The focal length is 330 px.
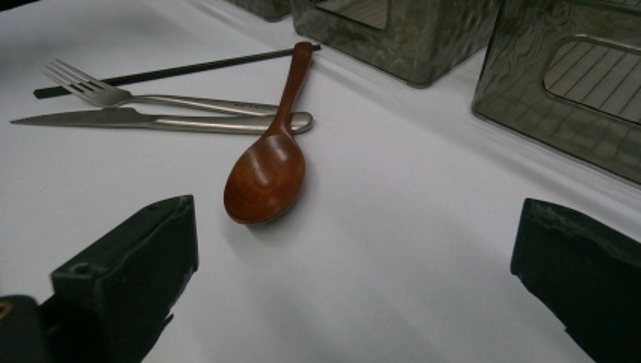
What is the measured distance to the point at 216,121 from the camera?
220 mm

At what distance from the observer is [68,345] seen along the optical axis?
0.052 meters

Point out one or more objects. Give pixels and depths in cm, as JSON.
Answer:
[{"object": "metal fork", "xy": [114, 94], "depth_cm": 25.8}, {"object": "metal knife", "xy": [114, 118], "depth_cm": 23.7}, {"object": "brown wooden spoon", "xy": [265, 174], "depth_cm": 17.6}]

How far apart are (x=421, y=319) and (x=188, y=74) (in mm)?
253

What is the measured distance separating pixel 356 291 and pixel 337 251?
2.1 cm

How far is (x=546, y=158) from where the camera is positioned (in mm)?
178

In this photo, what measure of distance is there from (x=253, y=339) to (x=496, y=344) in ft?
0.307

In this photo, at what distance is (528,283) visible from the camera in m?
0.084

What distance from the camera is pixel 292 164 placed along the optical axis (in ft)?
0.590

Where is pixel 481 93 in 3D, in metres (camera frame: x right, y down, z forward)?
(0.098, -0.053, 0.198)

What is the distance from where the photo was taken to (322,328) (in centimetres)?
13.2

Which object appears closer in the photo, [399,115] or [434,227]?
[434,227]

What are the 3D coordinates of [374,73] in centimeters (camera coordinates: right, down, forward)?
(4.1, -8.2, 24.8)

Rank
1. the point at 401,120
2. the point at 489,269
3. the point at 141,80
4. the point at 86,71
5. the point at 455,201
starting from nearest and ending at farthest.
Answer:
the point at 489,269, the point at 455,201, the point at 401,120, the point at 141,80, the point at 86,71

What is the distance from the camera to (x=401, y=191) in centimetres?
17.3

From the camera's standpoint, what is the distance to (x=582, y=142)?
17.1cm

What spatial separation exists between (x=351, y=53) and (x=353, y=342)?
0.701 feet

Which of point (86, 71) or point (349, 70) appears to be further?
point (86, 71)
